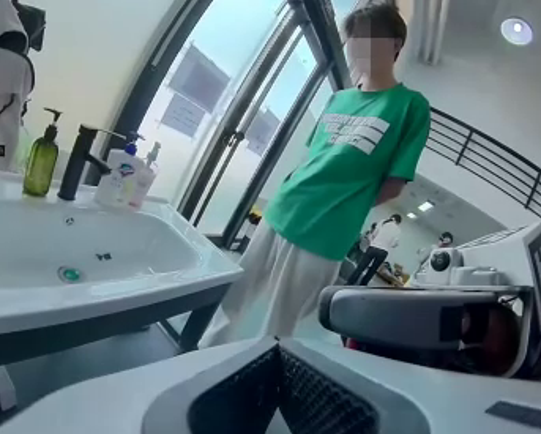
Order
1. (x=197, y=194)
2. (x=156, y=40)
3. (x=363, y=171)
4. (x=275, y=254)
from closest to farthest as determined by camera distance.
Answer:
(x=363, y=171) → (x=275, y=254) → (x=156, y=40) → (x=197, y=194)

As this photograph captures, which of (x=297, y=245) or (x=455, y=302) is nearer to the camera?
(x=455, y=302)

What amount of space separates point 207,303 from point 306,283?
354 mm

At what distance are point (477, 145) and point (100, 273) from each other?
5118mm

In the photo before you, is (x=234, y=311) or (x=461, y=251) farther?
(x=234, y=311)

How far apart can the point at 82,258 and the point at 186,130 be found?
1315 mm

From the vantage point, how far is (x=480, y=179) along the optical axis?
3.274 meters

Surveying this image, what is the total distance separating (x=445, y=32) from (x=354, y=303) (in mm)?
6012

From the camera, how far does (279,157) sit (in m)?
2.593

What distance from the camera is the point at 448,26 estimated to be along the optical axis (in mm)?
3236

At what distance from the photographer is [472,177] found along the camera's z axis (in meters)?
3.340

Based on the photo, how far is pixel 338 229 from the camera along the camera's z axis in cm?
75.2

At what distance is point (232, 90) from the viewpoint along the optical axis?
1713 millimetres

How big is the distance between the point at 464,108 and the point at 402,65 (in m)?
1.407

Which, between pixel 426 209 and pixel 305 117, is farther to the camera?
pixel 426 209

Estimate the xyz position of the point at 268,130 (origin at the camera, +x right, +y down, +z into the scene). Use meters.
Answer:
(-0.018, -0.882, 2.336)

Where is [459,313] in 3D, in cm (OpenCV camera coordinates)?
(10.0, 5.1, 10.0)

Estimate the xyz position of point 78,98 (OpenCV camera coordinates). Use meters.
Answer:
(-0.949, -0.587, 0.921)

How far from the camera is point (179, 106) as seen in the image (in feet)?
4.683

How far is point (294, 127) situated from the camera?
8.284ft

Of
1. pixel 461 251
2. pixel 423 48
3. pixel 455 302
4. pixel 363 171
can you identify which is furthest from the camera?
pixel 423 48

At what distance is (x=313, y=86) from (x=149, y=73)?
188.5 centimetres

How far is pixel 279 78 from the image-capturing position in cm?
204.0
